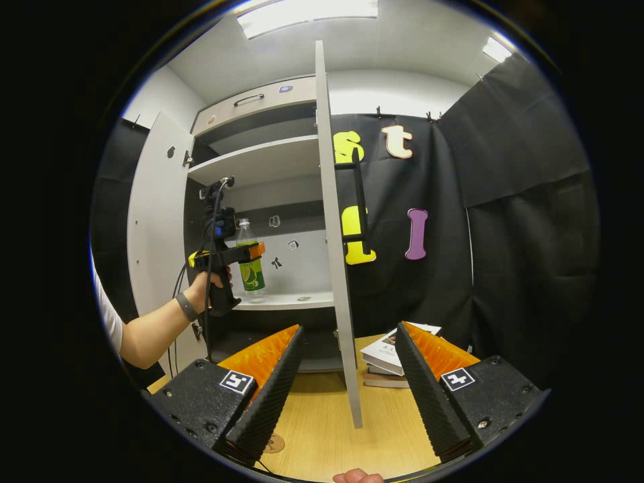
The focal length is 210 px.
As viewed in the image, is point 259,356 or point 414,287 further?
point 414,287

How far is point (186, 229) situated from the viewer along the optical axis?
535mm

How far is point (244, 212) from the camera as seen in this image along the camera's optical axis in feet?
2.38

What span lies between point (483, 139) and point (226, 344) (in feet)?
4.96

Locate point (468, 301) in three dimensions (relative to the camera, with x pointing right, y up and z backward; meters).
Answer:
(0.850, -0.384, -0.900)

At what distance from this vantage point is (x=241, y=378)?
0.213ft

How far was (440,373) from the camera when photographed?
6.5cm

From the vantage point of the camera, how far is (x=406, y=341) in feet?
0.35

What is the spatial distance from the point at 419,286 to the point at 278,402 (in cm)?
103.3

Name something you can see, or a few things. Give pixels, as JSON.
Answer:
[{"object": "round coaster", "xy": [277, 442]}, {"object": "black bar handle", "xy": [359, 194]}, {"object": "wooden table", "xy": [323, 429]}]

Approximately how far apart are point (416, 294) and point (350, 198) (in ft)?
2.12

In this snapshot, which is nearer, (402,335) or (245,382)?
(245,382)

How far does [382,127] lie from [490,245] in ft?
3.09

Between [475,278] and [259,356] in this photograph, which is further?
[475,278]

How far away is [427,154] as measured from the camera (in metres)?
0.92

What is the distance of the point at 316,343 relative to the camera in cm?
56.4

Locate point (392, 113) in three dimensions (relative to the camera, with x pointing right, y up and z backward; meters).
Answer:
(0.396, 0.934, -0.943)

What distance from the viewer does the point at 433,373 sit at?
0.07 m
